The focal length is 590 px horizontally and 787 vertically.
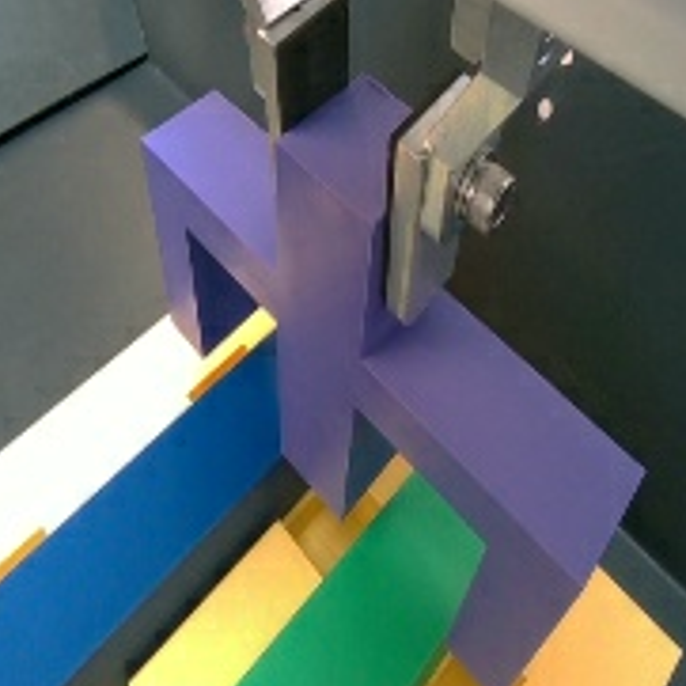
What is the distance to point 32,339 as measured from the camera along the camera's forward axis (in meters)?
0.337

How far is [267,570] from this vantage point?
0.720 ft

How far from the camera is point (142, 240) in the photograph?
37.9cm

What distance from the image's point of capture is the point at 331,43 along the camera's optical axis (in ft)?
0.476

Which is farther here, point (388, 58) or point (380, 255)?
point (388, 58)

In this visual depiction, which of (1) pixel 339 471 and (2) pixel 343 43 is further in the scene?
(1) pixel 339 471

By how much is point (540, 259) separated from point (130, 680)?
228 millimetres

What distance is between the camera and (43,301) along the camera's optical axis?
0.351 meters

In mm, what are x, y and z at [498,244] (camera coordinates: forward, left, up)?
(307, -80, 38)

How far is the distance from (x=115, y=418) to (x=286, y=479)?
3.17 inches

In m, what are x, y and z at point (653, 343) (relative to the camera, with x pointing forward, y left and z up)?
(0.265, -0.138, 0.000)

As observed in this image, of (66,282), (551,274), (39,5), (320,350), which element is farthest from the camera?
(39,5)

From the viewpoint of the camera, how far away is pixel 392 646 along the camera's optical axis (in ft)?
0.603

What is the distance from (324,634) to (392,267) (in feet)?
0.310

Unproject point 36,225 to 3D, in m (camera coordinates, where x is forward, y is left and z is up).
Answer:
(0.383, 0.202, 0.058)

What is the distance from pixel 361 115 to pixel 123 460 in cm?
15.3

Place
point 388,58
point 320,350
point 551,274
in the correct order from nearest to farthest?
point 320,350, point 551,274, point 388,58

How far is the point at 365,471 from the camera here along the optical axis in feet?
0.663

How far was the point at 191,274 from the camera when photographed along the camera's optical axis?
213mm

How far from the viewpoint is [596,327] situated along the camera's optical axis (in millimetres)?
282

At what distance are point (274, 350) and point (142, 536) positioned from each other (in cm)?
7.6

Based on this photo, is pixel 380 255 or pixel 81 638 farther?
pixel 81 638

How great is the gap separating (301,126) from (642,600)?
0.238 metres
